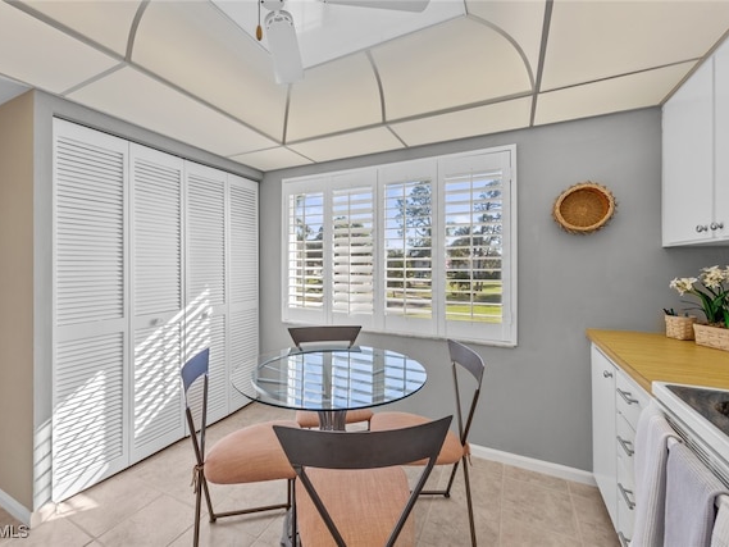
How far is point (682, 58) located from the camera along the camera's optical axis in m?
1.60

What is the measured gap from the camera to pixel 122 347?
84.6 inches

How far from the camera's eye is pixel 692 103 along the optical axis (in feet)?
5.63

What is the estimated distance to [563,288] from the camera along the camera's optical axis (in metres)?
2.27

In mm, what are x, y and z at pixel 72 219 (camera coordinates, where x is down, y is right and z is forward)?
(-334, -1820, 1887)

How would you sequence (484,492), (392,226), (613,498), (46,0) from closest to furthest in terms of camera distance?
(46,0)
(613,498)
(484,492)
(392,226)

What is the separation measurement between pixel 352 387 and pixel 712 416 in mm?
1301

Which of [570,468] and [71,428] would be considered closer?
[71,428]

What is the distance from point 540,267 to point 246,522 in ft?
8.15

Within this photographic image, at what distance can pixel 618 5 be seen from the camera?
1340 millimetres

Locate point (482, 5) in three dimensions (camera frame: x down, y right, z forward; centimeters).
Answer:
(-117, 51, 142)

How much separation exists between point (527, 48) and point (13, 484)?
372 cm

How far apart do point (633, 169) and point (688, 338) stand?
3.50 ft

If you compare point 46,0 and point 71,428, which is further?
point 71,428

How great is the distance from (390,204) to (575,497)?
2.40 metres

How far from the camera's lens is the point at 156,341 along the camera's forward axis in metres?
2.38

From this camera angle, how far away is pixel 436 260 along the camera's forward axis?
8.50 feet

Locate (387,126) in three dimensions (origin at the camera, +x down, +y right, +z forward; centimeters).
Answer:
(-106, 16, 230)

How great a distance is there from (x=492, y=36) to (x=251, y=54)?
1.22 meters

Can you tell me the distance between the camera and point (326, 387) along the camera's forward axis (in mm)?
1677

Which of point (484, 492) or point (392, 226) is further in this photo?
point (392, 226)

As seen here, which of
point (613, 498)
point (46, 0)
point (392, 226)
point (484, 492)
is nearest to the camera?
point (46, 0)

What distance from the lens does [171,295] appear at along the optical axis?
2.49 meters
